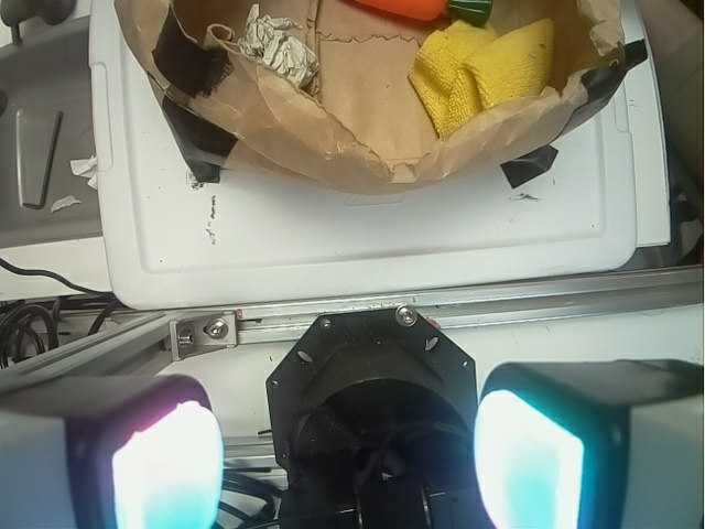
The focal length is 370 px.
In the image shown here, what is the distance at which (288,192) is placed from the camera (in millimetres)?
332

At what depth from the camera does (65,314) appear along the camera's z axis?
39.7cm

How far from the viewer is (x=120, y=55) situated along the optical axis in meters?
0.330

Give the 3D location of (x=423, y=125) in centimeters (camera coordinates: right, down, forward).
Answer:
(6.8, -11.1, 27.7)

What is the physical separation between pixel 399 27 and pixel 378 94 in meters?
0.058

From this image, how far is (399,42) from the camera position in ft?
0.912

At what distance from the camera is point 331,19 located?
277 millimetres

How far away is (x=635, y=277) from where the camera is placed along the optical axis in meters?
0.328

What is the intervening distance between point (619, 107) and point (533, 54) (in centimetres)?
17.5

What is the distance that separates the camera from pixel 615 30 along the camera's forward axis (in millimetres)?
173

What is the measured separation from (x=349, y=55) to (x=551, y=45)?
0.142m

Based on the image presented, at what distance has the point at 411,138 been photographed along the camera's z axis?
0.277 meters

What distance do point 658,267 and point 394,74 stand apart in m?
0.313

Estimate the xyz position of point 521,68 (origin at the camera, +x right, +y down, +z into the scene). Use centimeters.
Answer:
(11.5, -12.4, 21.5)
